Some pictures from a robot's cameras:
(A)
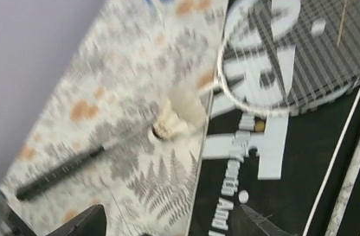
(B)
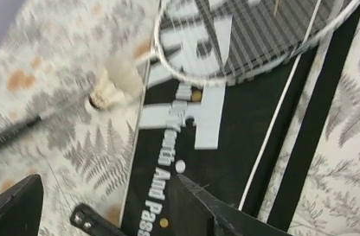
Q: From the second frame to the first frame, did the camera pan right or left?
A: left
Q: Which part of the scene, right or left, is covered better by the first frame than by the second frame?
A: left
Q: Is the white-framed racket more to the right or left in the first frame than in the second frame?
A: right
